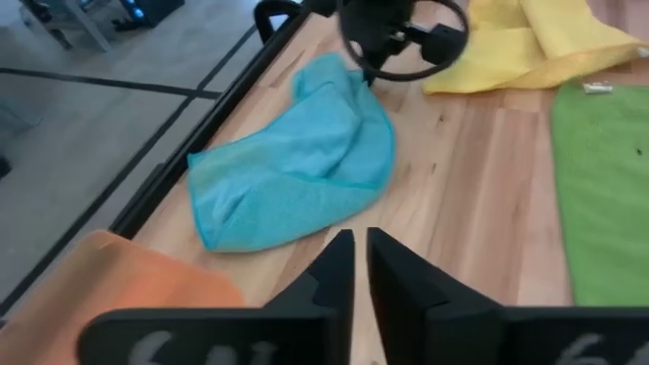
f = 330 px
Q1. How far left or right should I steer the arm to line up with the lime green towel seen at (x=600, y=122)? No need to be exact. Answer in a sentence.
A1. The lateral move that lines the hand up with the lime green towel seen at (x=600, y=122) is 278 mm to the right.

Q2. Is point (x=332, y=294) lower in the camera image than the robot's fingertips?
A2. Yes.

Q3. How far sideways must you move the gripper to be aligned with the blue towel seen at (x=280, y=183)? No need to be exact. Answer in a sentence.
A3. To be in line with the blue towel seen at (x=280, y=183), the fingertips should slide 62 mm to the left.

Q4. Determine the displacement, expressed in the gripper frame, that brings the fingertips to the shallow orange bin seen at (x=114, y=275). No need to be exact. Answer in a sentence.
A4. To bring the fingertips to the shallow orange bin, the gripper must move 235 mm to the left, 150 mm down and 192 mm forward.

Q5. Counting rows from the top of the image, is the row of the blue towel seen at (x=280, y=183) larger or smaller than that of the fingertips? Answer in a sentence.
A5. The row number is smaller for the blue towel seen at (x=280, y=183).

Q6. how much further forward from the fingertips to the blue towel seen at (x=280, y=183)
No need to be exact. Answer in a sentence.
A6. In the pointing direction, the distance still to close between the jaws and the blue towel seen at (x=280, y=183) is 238 mm.

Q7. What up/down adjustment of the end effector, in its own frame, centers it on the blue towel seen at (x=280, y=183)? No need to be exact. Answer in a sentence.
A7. The gripper's vertical error to the blue towel seen at (x=280, y=183), expressed in its own frame, is 63 mm down.

